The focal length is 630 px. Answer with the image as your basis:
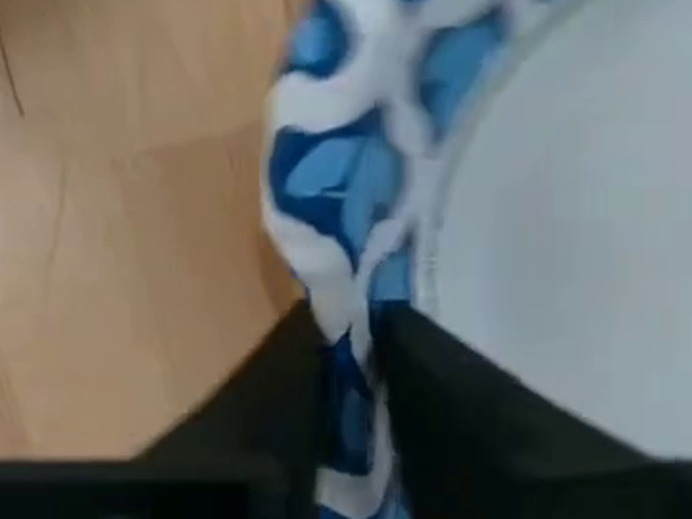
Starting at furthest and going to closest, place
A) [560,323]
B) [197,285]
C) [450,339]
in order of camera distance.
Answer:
1. [197,285]
2. [560,323]
3. [450,339]

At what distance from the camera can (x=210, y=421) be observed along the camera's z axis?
0.064 meters

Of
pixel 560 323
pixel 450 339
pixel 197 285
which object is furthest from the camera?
pixel 197 285

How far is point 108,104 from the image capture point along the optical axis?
0.137 metres

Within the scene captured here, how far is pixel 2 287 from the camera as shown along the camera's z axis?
0.508 ft

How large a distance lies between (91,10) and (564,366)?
126mm

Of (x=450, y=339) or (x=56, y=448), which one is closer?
(x=450, y=339)

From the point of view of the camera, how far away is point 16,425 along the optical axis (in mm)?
164

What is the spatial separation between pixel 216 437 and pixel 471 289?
7.3 cm

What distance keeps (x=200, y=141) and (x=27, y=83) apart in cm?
4.6

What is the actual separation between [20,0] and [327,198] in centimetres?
9.9

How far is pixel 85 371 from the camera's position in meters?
0.156

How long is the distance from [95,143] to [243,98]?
0.126ft

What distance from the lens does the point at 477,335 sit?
124 mm

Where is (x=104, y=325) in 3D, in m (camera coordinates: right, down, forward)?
(-0.060, 0.016, 0.152)

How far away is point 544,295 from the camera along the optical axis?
121 millimetres

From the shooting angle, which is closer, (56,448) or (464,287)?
(464,287)

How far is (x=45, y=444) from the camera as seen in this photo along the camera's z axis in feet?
0.538

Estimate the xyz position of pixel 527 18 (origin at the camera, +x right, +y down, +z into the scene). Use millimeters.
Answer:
(32, -42, 108)

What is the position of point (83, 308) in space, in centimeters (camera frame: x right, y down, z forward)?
(-6.6, 1.2, 15.2)

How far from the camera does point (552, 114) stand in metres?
0.114

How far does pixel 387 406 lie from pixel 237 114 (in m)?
0.070
